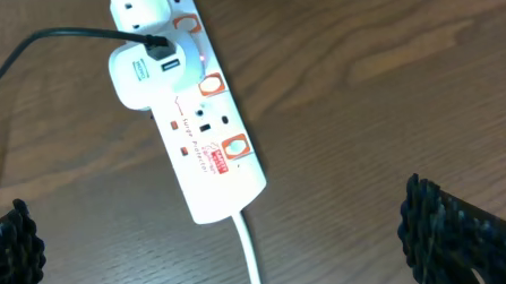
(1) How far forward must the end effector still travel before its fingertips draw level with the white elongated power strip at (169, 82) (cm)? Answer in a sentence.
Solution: Looking down the gripper's axis, the fingertips are behind the white elongated power strip at (169, 82) by 17.8 cm.
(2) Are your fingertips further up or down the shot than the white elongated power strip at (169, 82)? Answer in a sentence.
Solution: The fingertips are further down in the shot.
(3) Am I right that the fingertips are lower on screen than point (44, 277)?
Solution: No.
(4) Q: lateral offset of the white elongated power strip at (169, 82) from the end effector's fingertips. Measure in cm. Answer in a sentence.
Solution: The off-center distance of the white elongated power strip at (169, 82) from the gripper centerline is 2.9 cm left.
